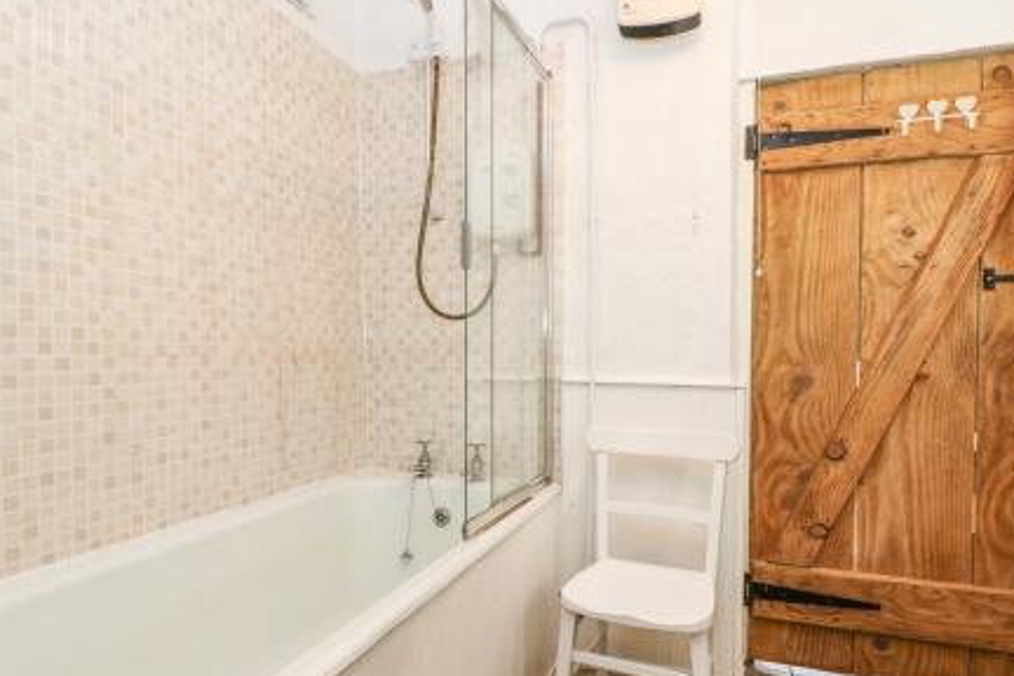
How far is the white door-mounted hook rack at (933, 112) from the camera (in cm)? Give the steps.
Edges: (896, 120), (979, 111)
Physical span ≈ 25.3 cm
Span in the image = √((979 - 896)² + (120 - 111)²) = 83 px
Focal length ≈ 620 px
Depth = focal length × physical span / span in the image = 620 × 25.3 / 83 = 189.0 cm
